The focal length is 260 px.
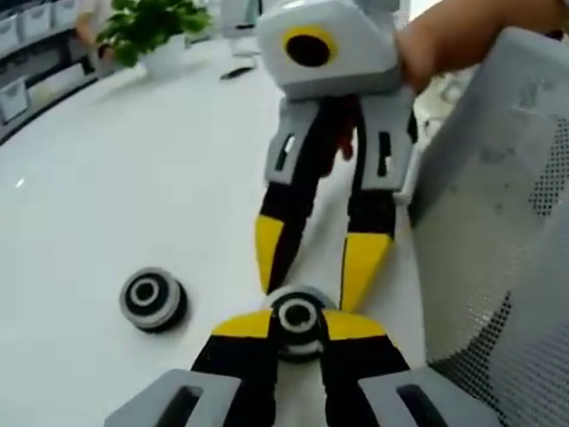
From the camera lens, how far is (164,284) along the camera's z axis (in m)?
0.140

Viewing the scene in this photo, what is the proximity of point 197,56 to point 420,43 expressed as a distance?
3.547ft

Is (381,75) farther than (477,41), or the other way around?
(477,41)

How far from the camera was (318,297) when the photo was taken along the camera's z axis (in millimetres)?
134

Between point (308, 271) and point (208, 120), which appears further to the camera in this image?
point (208, 120)

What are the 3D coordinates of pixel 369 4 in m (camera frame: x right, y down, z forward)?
(0.042, -0.104, 0.092)

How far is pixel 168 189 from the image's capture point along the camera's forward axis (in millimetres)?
237

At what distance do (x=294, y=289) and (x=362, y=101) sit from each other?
115mm

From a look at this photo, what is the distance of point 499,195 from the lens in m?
0.145

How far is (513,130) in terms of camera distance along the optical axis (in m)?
0.130

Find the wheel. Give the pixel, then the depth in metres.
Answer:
(300, 316), 0.129 metres

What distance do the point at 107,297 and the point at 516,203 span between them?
302 mm

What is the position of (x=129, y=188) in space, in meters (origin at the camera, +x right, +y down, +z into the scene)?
(-0.168, -0.023, 0.242)

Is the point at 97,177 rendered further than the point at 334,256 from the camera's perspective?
Yes

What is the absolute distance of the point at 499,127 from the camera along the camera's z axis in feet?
0.471

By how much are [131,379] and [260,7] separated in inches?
88.14

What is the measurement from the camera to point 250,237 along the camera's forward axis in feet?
0.630

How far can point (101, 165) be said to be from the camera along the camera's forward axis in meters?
0.283
